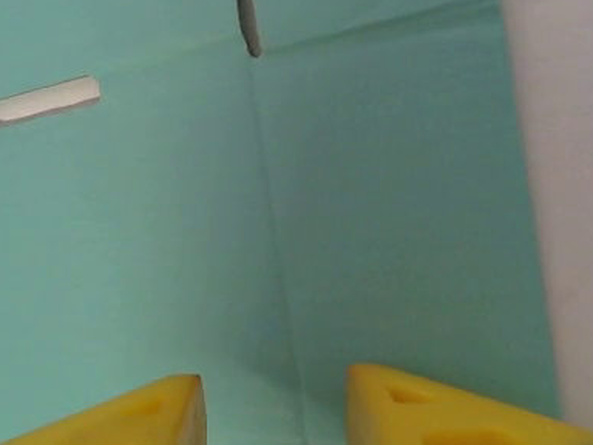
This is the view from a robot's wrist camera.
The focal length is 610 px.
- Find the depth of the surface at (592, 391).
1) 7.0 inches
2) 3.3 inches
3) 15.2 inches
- 2
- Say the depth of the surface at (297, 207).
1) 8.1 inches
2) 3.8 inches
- 2
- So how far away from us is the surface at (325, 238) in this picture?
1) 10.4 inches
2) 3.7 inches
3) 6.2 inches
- 2
